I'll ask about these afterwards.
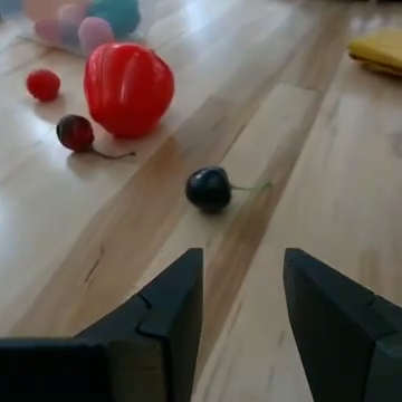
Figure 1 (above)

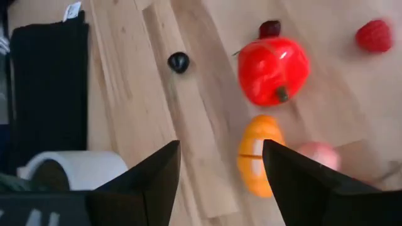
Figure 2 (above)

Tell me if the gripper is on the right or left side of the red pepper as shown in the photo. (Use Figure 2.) left
